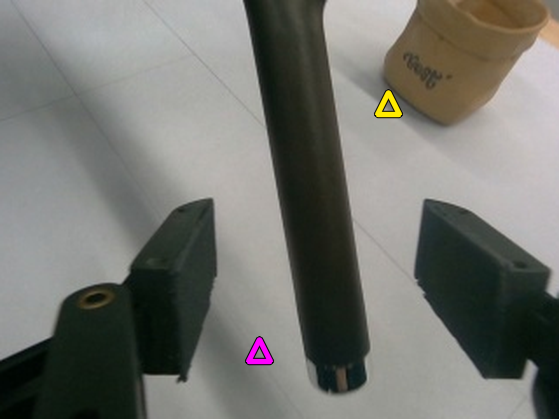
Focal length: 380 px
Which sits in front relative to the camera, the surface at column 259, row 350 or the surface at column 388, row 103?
The surface at column 259, row 350
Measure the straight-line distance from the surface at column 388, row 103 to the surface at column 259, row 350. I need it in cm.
20.5 cm
